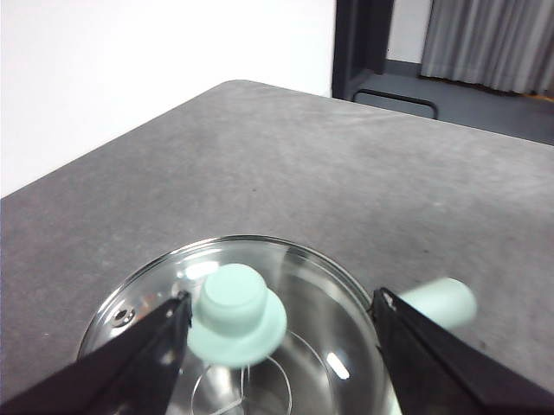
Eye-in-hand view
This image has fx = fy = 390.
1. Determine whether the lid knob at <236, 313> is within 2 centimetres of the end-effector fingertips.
no
